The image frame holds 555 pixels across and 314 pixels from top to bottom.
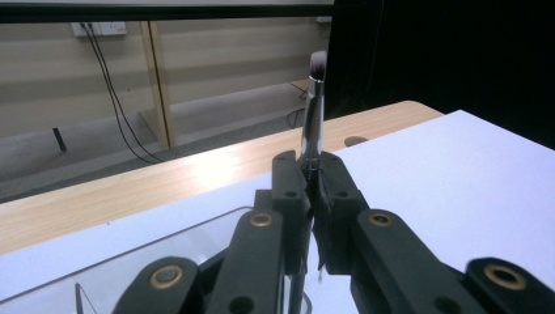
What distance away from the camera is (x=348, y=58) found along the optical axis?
1335mm

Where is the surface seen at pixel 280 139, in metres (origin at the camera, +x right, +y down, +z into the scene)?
(0.004, -0.027, 0.442)

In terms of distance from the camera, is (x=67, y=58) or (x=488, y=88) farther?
(x=67, y=58)

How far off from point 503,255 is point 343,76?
1.226 metres

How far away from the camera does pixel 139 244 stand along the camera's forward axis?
24.4 centimetres

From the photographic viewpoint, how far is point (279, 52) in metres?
1.608

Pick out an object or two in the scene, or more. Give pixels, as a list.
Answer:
- makeup brush (313, 118)

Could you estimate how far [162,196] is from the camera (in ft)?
1.064

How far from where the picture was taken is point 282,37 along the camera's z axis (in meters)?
1.563

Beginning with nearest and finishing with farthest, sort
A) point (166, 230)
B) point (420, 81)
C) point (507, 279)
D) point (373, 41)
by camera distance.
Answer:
point (507, 279), point (166, 230), point (420, 81), point (373, 41)

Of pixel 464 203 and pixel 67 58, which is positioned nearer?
pixel 464 203

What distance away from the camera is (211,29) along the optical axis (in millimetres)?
1308

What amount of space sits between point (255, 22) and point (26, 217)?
4.469ft

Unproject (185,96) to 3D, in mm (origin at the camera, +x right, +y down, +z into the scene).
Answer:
(-458, -301, 1401)

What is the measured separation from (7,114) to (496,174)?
142.4 cm

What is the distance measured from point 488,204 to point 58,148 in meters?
1.774

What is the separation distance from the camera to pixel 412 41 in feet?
3.814

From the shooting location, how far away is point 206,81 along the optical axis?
1431 mm
